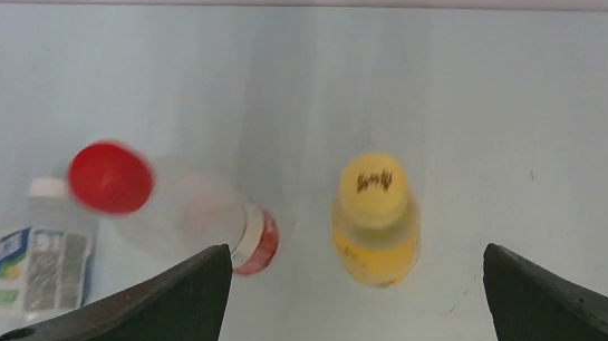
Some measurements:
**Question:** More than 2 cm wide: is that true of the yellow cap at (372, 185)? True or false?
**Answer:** True

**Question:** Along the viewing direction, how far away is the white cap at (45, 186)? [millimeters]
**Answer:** I'd estimate 385 mm.

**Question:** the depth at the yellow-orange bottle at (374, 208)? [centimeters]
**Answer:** The camera is 18.7 cm from the yellow-orange bottle at (374, 208).

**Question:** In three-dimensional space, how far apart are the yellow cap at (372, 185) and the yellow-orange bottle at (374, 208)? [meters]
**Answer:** Somewhere around 0.010 m.

